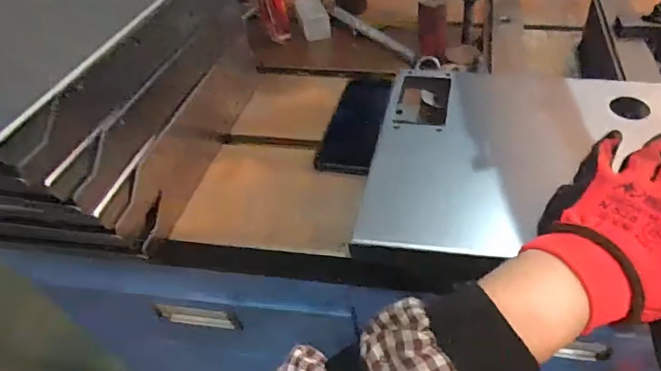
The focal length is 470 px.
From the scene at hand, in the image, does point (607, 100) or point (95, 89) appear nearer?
point (607, 100)

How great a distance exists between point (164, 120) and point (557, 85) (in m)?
0.372

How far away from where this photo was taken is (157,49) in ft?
1.510

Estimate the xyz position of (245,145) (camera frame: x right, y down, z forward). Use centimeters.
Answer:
(-10.0, -5.0, 59.4)

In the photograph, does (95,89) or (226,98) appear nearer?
(95,89)

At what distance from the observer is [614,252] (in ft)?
0.743

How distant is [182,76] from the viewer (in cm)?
49.6

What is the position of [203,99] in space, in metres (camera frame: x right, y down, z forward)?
(-0.139, -0.099, 0.550)

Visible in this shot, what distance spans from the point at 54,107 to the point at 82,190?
70 mm

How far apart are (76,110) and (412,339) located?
0.317 m

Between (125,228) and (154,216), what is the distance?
0.040 metres

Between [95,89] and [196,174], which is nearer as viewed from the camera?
[95,89]

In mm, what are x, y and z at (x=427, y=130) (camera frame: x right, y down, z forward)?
(82, -46, 378)

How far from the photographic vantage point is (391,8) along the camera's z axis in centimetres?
83.4

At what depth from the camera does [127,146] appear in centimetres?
44.1

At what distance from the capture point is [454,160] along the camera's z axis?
37.8 centimetres

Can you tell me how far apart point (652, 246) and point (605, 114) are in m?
0.169

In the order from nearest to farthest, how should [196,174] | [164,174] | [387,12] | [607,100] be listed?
[607,100], [164,174], [196,174], [387,12]

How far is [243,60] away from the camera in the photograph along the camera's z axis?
0.613 metres

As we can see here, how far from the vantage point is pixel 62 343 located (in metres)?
1.202

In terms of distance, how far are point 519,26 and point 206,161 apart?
1.360 ft

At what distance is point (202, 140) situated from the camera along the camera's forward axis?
0.560 meters

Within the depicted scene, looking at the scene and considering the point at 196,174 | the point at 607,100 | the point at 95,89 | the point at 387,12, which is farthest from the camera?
the point at 387,12
